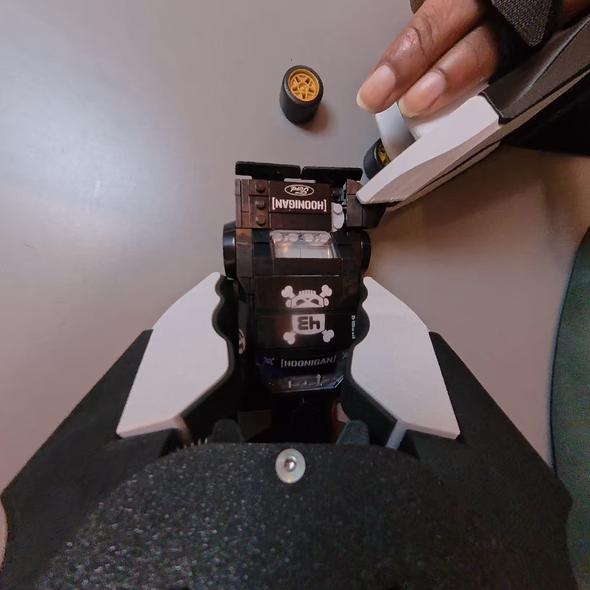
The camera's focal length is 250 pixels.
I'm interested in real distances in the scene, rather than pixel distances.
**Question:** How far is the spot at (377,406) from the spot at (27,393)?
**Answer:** ~0.167 m

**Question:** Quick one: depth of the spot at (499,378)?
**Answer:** ~0.185 m

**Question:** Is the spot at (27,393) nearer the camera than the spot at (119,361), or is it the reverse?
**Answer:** The spot at (119,361)

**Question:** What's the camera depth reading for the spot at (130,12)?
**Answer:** ~0.133 m

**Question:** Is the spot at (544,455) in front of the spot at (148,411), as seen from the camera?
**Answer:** No

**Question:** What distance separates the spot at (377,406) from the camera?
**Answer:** ~0.065 m

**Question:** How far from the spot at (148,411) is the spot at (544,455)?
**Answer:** ~0.283 m

